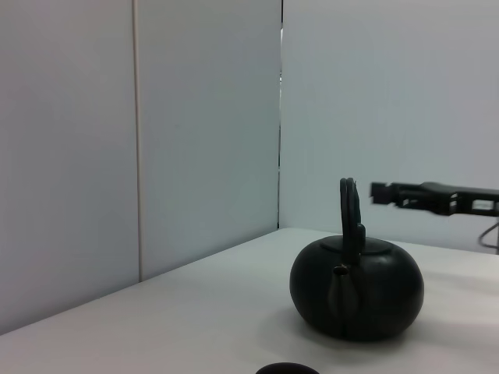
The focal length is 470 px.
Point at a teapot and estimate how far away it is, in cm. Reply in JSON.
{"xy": [357, 284], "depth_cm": 43.4}
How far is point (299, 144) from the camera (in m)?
0.939
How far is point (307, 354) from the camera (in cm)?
43.8
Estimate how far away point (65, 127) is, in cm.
52.5
